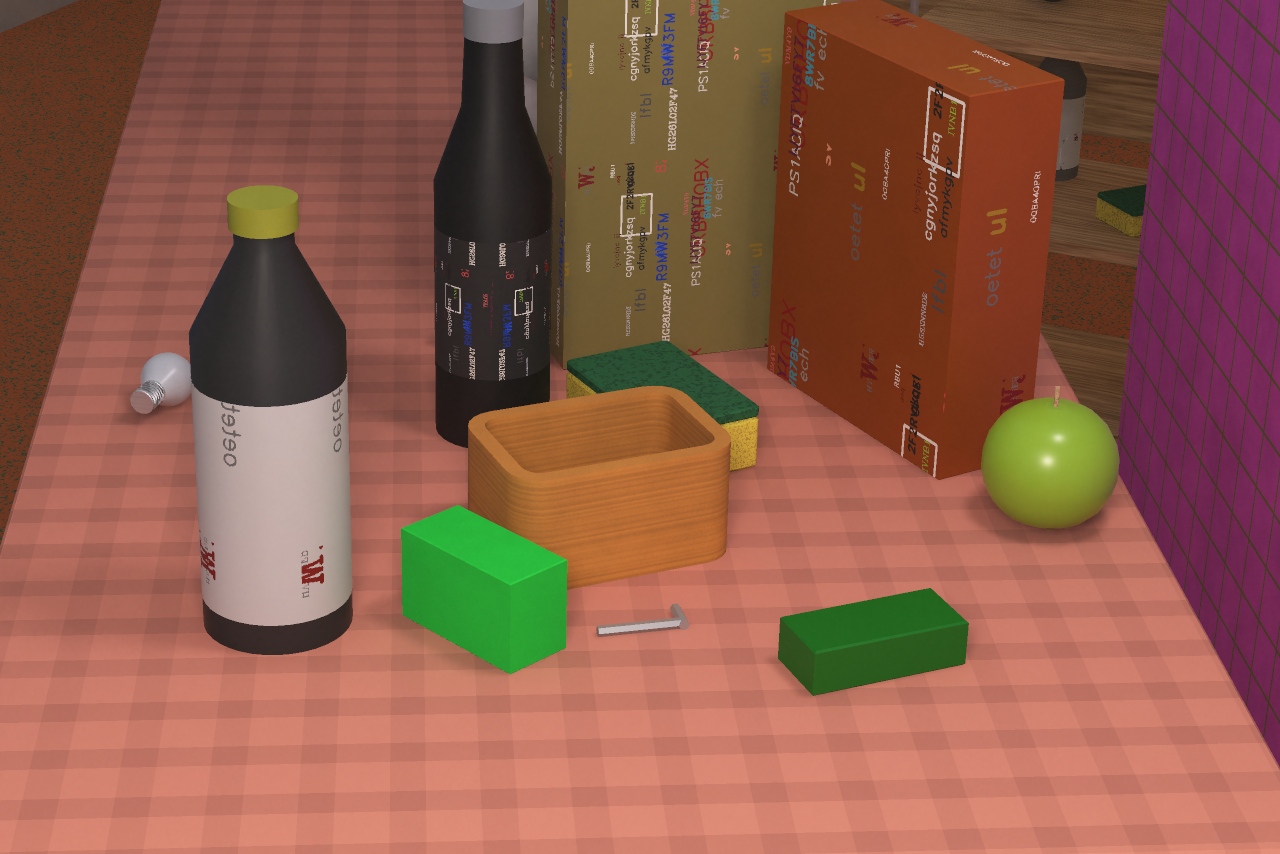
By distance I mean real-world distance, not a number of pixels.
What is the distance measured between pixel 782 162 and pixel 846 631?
34.4 cm

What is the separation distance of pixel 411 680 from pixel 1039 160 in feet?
1.34

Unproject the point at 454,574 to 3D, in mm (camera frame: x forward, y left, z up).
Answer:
(1172, 82, -65)

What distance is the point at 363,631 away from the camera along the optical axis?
3.927ft

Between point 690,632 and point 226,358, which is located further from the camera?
point 690,632

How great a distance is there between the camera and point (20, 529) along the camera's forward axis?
50.31 inches

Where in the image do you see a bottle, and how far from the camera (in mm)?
(271, 440), 1131 mm

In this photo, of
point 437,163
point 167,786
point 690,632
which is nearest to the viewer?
point 167,786

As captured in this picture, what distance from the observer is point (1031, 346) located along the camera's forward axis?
1.35m

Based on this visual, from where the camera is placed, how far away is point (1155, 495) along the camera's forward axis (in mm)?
2408

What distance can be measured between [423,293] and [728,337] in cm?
19.3

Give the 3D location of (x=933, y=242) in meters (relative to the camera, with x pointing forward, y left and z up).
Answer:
(1.312, -0.146, 0.092)

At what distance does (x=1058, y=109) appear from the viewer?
4.253 feet

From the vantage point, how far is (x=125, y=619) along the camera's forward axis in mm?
1201

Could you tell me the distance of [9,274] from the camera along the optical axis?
11.598 ft

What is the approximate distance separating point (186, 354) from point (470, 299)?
217mm

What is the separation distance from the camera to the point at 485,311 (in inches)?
52.62

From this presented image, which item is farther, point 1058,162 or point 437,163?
point 1058,162
